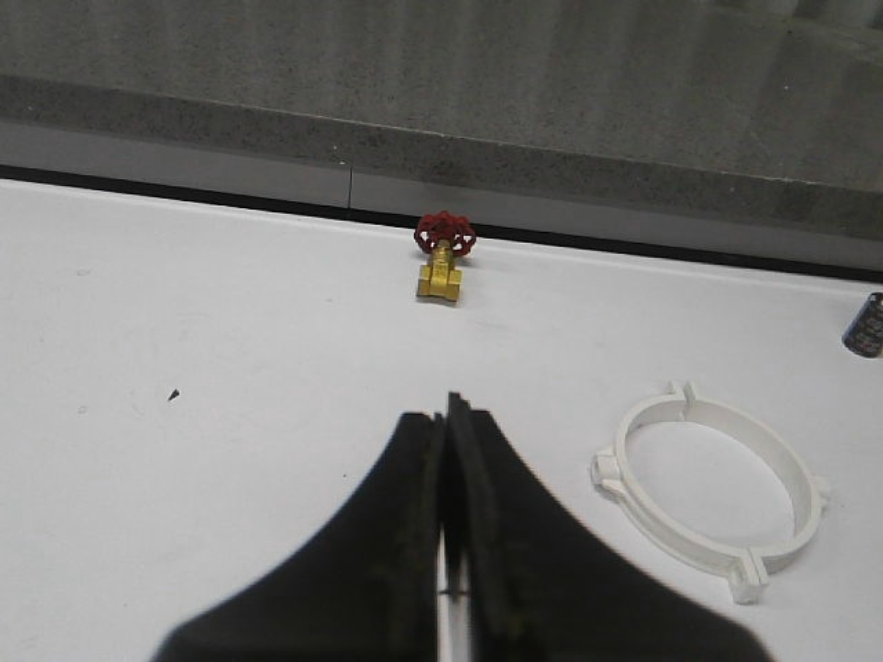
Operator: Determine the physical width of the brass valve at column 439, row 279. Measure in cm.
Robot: roughly 3 centimetres
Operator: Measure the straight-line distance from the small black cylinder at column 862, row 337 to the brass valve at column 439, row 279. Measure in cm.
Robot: roughly 34 centimetres
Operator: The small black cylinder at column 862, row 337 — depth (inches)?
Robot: roughly 21 inches
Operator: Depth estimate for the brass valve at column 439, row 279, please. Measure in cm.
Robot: roughly 53 centimetres
